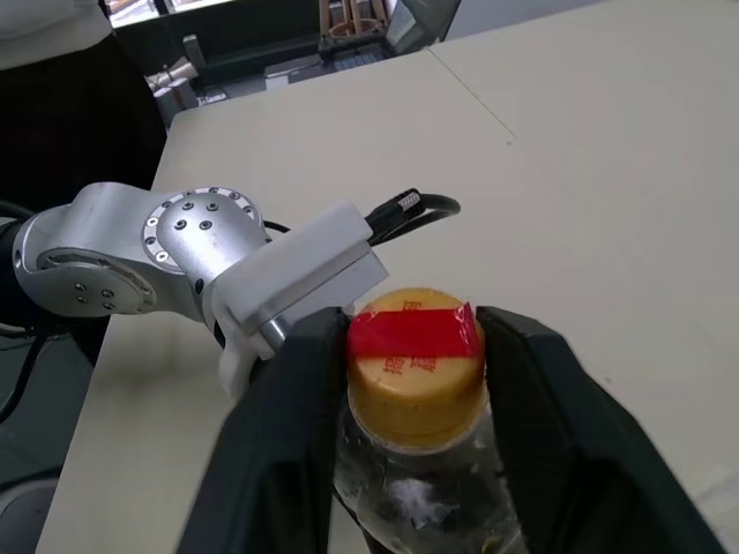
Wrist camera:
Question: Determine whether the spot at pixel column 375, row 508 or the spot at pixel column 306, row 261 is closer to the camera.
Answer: The spot at pixel column 375, row 508

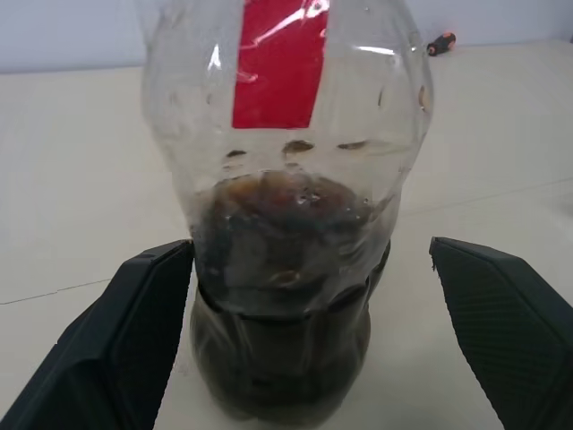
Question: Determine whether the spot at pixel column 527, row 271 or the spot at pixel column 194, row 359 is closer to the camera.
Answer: The spot at pixel column 527, row 271

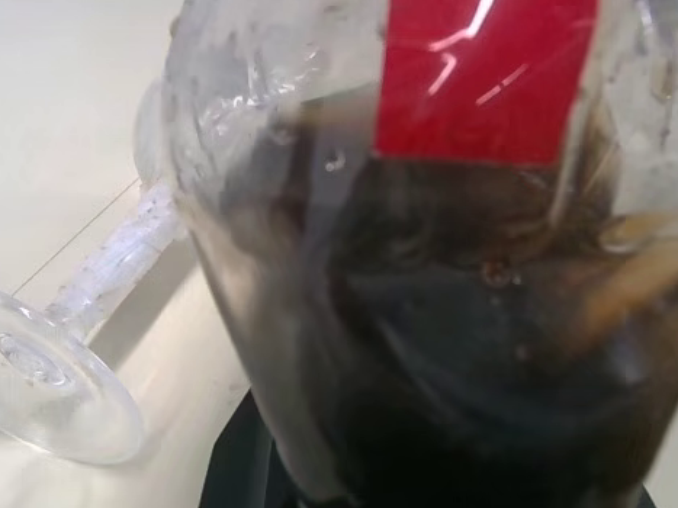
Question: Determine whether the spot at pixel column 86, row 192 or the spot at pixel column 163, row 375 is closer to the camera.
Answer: The spot at pixel column 163, row 375

